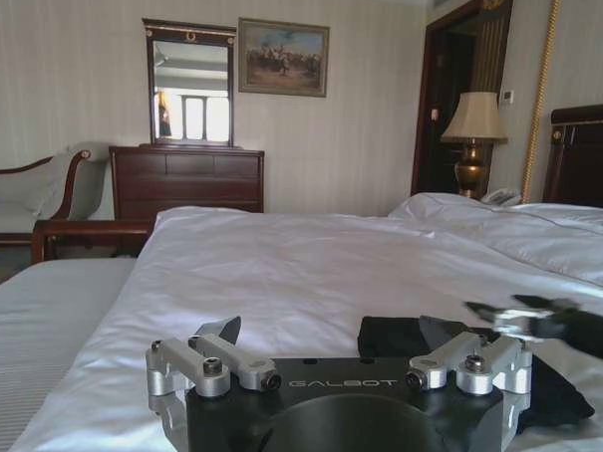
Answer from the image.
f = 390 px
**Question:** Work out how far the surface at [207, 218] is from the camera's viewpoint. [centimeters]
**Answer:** roughly 151.8 centimeters

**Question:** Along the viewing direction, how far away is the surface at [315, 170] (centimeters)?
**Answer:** roughly 375.5 centimeters

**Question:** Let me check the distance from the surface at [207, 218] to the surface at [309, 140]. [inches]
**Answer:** roughly 92.4 inches

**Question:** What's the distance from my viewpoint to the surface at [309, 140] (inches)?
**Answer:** roughly 145.4 inches

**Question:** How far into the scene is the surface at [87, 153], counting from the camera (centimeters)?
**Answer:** roughly 264.7 centimeters

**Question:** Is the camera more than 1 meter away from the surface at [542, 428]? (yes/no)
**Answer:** no

